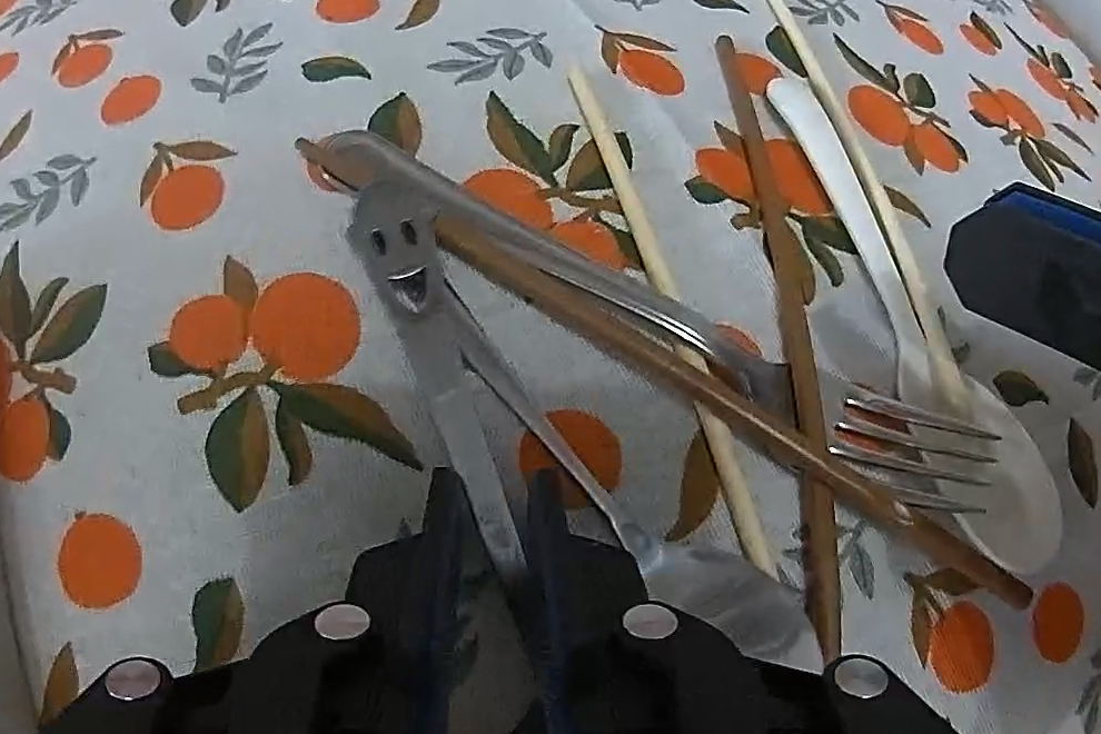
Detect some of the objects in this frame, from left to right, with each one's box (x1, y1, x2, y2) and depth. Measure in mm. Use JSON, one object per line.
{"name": "silver metal fork", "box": [323, 131, 999, 514], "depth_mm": 130}
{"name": "light wooden chopstick", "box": [568, 67, 778, 577], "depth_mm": 127}
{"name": "brown wooden chopstick", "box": [715, 34, 842, 663], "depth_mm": 159}
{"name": "white plastic spoon", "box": [766, 78, 1063, 576], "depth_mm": 108}

